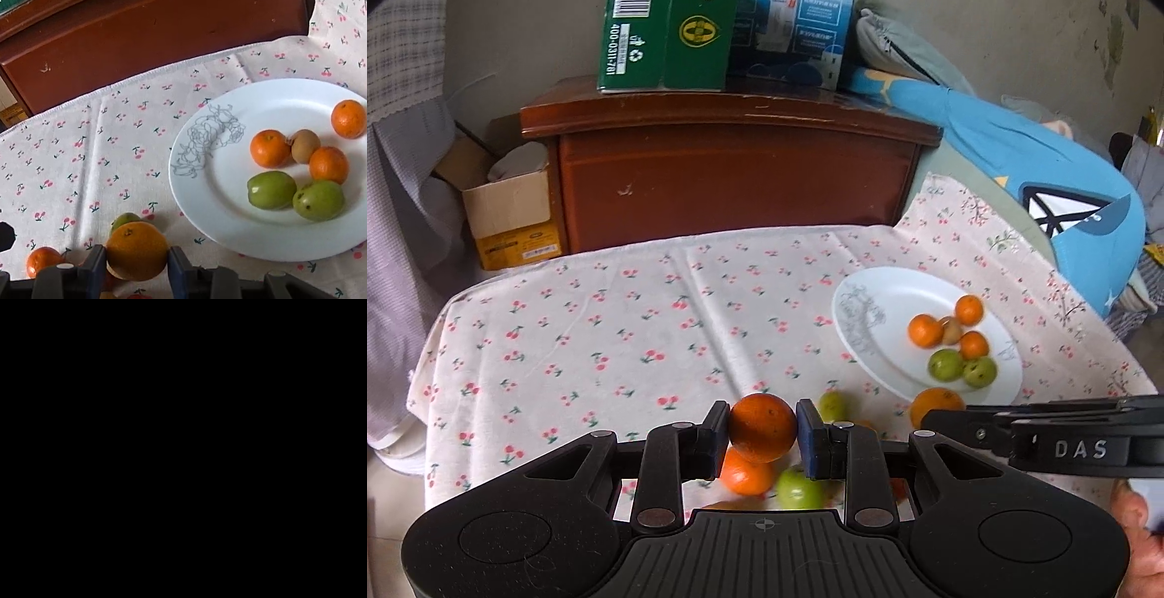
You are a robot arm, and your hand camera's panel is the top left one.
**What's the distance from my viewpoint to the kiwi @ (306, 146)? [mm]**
228 mm.

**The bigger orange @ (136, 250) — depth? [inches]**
5.2 in.

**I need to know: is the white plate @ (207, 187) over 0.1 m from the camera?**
Yes.

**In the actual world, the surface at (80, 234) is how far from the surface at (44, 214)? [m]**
0.060 m.

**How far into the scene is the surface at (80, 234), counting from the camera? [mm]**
254 mm.

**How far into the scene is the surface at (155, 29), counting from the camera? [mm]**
378 mm.

